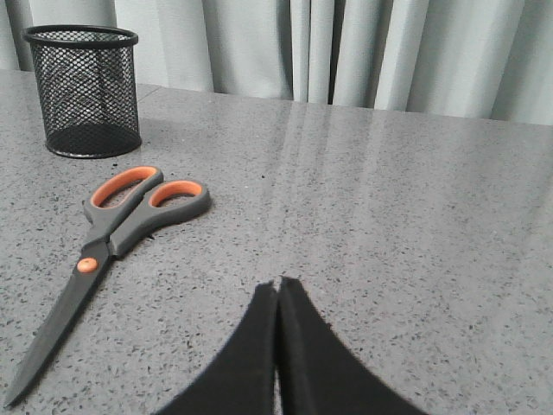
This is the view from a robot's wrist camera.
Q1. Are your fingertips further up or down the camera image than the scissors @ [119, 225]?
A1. Down.

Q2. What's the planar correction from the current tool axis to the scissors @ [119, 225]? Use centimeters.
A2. Left: 9.8 centimeters, down: 3.8 centimeters.

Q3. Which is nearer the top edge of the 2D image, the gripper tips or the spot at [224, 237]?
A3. The spot at [224, 237].

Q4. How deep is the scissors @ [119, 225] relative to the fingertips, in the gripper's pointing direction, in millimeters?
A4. 145 millimeters.

